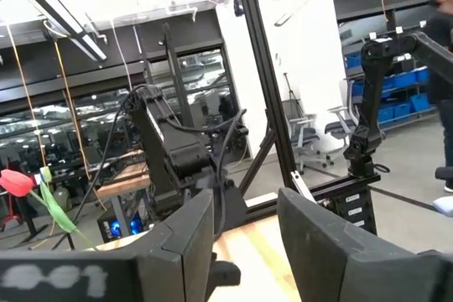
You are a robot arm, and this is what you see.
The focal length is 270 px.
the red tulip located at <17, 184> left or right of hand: Left.
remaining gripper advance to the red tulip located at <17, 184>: 27.3 centimetres.
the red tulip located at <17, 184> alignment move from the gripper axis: 32.7 centimetres to the left and 12.9 centimetres down.
